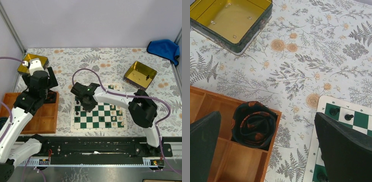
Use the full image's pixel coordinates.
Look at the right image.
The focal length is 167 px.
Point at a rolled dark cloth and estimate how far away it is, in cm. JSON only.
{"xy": [253, 124], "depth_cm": 34.2}
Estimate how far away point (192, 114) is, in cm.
39.1
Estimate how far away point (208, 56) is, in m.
0.44
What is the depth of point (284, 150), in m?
0.38
